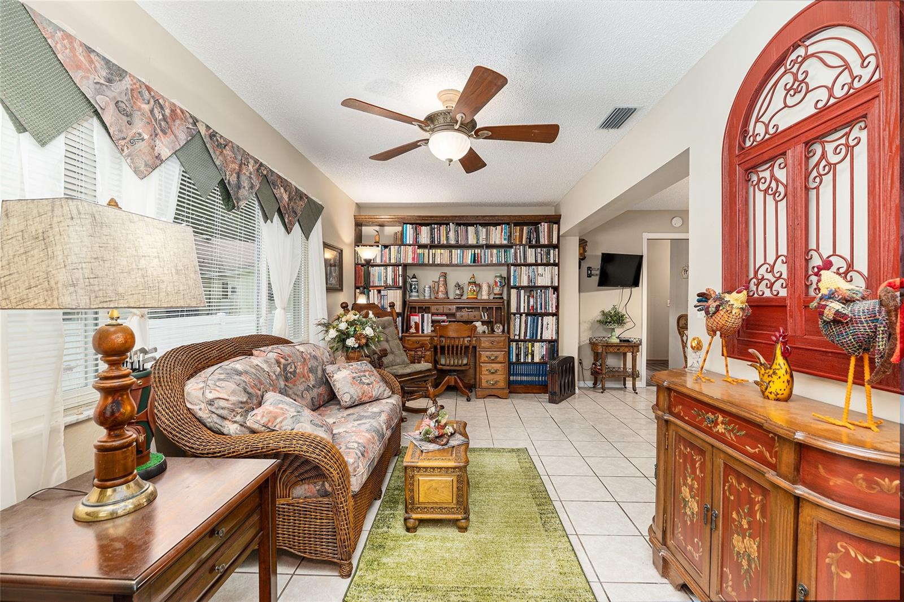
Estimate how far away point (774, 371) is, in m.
1.35
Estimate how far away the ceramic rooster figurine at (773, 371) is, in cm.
140.0
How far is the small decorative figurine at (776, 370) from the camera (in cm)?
140.0
